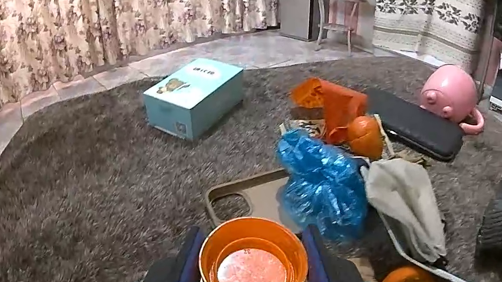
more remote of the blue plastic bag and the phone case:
phone case
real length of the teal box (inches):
5.1
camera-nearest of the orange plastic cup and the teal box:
orange plastic cup
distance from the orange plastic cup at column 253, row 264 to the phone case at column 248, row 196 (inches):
6.1
